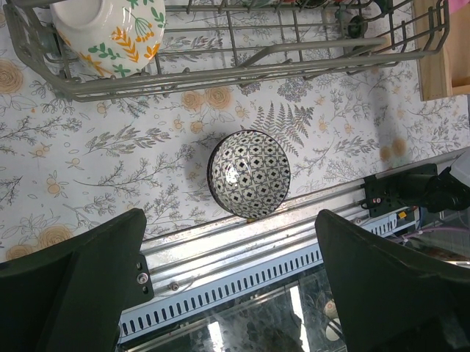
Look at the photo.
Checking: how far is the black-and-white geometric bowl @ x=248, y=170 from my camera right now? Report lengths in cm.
approx. 36.7cm

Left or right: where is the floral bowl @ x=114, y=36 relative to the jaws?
left

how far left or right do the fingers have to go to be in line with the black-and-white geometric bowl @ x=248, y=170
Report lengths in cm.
1.9cm right

